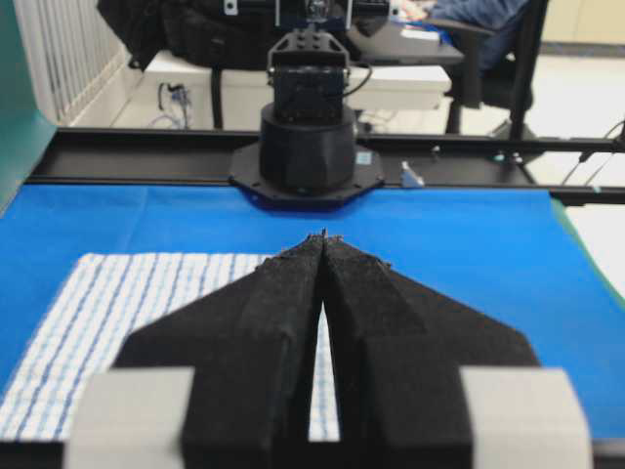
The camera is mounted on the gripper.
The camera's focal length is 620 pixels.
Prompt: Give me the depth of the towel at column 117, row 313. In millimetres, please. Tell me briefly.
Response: I'd estimate 590 mm.

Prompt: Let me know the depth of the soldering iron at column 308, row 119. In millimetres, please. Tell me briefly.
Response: I'd need a view that shows the soldering iron, and this one doesn't.

